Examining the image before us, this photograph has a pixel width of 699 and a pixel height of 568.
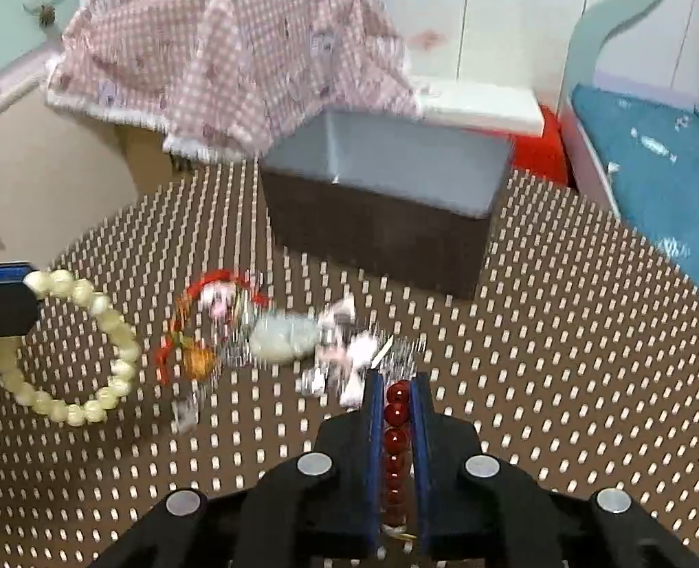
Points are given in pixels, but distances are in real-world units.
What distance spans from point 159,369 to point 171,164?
921 millimetres

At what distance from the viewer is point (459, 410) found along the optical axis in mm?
204

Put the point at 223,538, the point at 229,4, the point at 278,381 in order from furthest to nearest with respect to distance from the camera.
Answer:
the point at 229,4, the point at 278,381, the point at 223,538

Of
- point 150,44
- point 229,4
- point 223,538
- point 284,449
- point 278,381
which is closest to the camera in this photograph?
point 223,538

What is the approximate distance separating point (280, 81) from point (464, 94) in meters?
0.657

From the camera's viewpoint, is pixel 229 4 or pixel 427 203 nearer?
pixel 427 203

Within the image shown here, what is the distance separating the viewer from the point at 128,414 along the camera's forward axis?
0.690 ft

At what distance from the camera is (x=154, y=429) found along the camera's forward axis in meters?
0.207

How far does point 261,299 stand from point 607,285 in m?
0.229

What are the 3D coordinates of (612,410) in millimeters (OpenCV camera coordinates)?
(140, 70, 190)

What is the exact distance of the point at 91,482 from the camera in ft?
0.593

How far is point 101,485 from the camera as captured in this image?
180 mm

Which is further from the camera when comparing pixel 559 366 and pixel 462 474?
pixel 559 366

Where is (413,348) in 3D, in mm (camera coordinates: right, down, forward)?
(35, 36, 231)

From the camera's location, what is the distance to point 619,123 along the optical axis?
1.021 m

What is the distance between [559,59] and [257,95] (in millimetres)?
1075

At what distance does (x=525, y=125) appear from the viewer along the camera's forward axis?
1112mm

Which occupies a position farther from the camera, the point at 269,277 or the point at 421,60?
the point at 421,60

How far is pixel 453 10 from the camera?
1174 millimetres

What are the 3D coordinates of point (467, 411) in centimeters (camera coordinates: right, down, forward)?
(5.9, 6.5, 20.3)

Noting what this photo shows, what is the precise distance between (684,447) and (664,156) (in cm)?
109.6

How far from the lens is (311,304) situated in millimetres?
259

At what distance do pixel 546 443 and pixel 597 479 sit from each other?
3.4 centimetres
